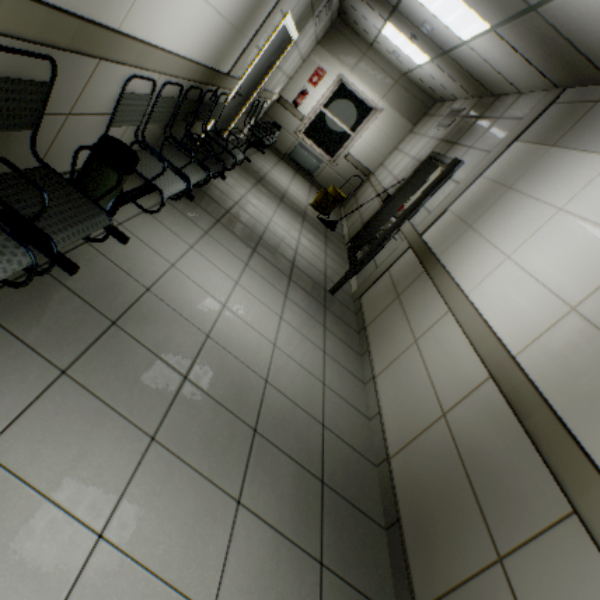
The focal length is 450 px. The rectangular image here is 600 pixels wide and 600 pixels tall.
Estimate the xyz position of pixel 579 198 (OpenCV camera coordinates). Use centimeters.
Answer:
(201, -76, 340)

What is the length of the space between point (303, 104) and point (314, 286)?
7025 millimetres

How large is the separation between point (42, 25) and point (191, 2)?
1.49 metres

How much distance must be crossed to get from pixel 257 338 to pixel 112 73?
2.07 metres

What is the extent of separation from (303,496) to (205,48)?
3560mm

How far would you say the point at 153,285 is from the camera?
9.70 ft

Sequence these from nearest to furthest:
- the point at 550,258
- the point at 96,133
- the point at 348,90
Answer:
the point at 96,133, the point at 550,258, the point at 348,90

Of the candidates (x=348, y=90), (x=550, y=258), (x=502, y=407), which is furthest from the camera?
(x=348, y=90)

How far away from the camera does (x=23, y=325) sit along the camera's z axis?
1.97 meters

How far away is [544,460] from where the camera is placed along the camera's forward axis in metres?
2.24

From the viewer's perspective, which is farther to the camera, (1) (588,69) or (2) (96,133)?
(1) (588,69)

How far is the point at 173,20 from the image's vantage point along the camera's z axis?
2.77 m

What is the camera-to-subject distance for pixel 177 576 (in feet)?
5.62

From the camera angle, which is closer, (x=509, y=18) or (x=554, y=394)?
(x=554, y=394)

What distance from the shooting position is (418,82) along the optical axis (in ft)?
31.9

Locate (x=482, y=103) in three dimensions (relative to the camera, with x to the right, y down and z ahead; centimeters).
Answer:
(286, -315, 711)

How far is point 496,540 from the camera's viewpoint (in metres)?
2.25

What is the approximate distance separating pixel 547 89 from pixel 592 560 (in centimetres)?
500

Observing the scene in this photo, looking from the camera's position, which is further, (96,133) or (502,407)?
(96,133)

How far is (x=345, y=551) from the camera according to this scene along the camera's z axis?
8.07 feet

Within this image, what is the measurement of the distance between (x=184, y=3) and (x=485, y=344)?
301 cm

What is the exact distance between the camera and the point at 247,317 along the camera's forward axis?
357cm

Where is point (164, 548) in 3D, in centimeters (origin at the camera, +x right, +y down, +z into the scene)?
(-52, 93, 175)
